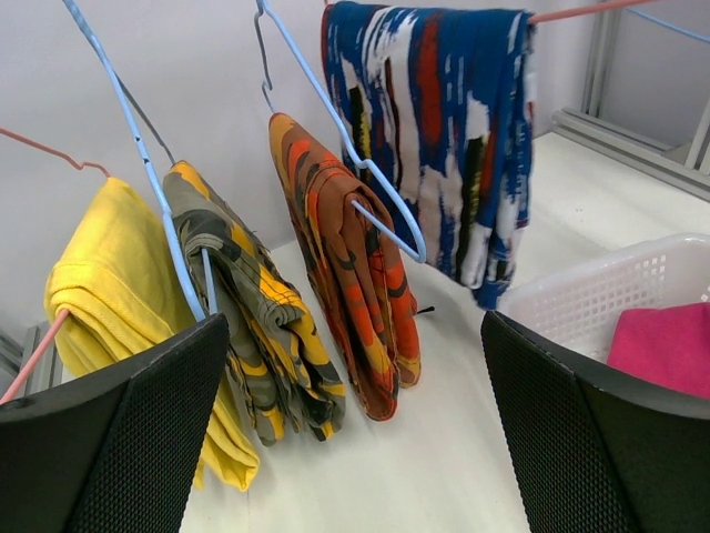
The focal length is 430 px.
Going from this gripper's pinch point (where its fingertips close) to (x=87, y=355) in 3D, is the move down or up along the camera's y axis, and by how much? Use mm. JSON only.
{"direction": "down", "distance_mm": 44}

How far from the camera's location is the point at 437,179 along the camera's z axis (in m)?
0.41

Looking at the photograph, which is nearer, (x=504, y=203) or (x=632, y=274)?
(x=504, y=203)

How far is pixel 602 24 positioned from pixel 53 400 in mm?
1020

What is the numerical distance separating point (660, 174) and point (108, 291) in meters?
0.81

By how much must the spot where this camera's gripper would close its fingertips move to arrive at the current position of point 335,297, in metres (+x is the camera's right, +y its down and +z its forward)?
(-0.018, 0.006, 0.229)

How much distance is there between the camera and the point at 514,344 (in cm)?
11.8

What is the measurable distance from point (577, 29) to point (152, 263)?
2.818 feet

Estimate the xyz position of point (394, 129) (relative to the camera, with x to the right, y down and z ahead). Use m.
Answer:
(0.035, -0.137, 0.424)

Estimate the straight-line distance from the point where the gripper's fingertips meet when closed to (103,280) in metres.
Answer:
0.24

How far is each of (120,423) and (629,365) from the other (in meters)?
0.50

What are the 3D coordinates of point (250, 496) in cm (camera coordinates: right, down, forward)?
(-12.0, 25.0, 47.3)

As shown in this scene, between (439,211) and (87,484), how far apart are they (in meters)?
0.40

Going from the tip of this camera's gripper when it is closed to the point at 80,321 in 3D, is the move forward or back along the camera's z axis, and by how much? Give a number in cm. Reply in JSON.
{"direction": "forward", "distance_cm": 14.9}

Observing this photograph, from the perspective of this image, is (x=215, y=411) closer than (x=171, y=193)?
Yes

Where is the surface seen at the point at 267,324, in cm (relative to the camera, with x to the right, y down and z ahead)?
(-6.9, 4.2, 32.9)

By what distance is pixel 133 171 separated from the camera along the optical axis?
25.14 inches

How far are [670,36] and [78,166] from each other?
0.96 m

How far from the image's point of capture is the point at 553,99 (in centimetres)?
88.4

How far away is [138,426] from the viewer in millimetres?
88

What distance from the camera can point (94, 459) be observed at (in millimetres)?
74

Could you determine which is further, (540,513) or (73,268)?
(73,268)

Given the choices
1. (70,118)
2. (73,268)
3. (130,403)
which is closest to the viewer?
(130,403)

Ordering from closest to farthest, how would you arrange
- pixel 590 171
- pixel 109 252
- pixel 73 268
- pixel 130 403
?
pixel 130 403, pixel 73 268, pixel 109 252, pixel 590 171

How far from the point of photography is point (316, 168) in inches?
13.63

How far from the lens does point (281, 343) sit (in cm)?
34.7

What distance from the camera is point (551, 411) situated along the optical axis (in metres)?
0.10
